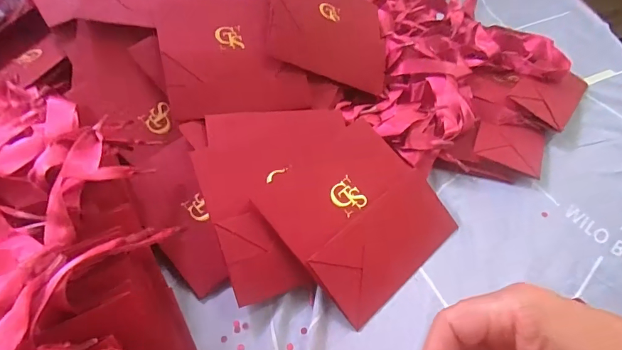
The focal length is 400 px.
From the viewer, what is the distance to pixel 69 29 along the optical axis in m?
0.43

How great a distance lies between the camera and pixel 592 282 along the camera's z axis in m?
0.32

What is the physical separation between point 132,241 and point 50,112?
0.561 ft

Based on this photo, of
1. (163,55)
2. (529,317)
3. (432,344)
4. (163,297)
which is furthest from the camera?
(163,55)

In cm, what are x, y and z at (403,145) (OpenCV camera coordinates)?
(9.5, -3.0, 40.6)

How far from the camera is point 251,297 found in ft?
1.05

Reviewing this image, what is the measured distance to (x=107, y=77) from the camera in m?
0.42

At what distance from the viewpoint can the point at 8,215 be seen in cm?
26.1

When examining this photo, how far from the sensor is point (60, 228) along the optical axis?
0.25 meters

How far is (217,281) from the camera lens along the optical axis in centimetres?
35.0

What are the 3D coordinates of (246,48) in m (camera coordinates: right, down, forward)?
(-0.067, -0.134, 0.438)

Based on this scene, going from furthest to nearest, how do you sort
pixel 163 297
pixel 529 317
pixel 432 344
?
pixel 163 297
pixel 432 344
pixel 529 317

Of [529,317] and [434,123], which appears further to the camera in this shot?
[434,123]

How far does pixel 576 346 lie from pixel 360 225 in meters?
0.19

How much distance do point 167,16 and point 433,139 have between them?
1.011ft

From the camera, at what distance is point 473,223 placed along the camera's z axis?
14.67 inches

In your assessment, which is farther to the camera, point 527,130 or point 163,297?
point 527,130

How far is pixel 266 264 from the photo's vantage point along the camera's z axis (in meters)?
0.33

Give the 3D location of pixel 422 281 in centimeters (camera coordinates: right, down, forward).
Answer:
(9.7, 9.2, 33.9)

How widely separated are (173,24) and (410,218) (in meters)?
0.31

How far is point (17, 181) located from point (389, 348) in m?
0.29

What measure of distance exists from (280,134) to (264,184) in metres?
0.07

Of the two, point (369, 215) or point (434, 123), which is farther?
point (434, 123)
